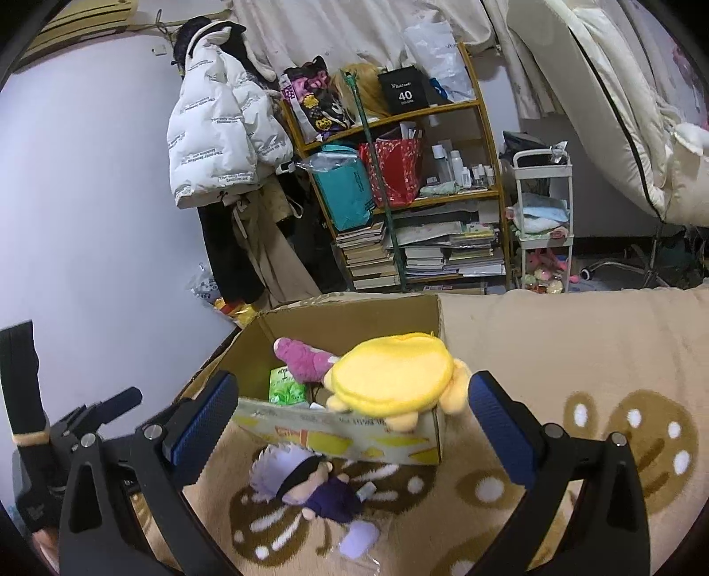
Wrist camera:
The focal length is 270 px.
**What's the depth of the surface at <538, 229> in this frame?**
69.2cm

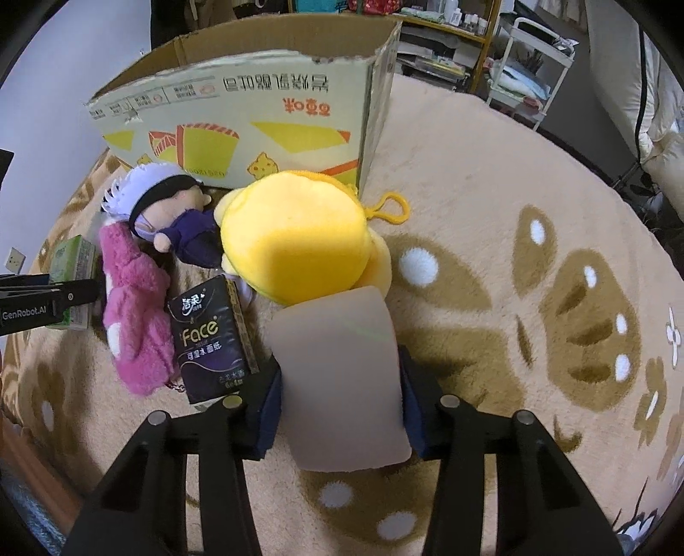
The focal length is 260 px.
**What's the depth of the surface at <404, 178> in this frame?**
19.8cm

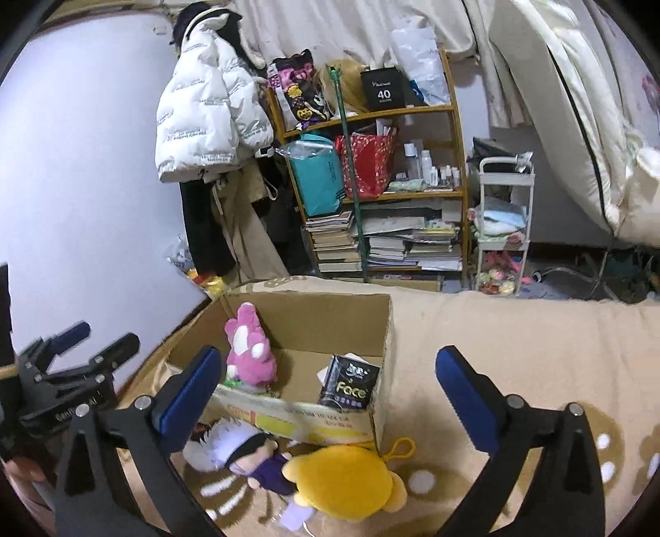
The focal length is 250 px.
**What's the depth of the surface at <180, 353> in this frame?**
26.6cm

